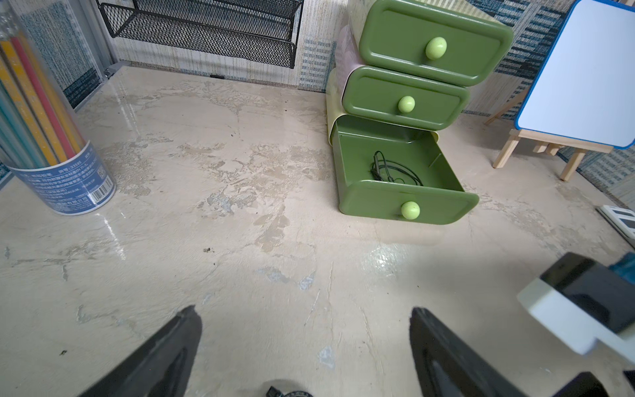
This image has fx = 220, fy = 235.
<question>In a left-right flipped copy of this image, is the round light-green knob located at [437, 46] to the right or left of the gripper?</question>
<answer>left</answer>
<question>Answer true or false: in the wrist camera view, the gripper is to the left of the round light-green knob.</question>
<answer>true</answer>
